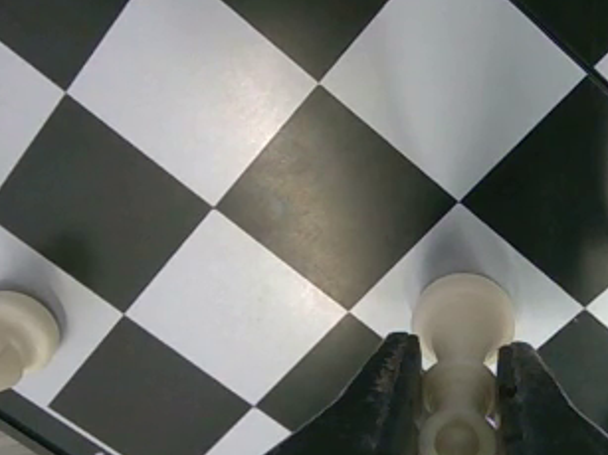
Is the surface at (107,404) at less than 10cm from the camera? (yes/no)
no
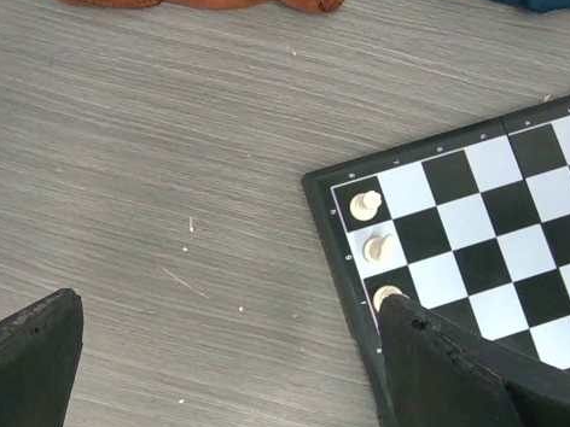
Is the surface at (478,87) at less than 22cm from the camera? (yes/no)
no
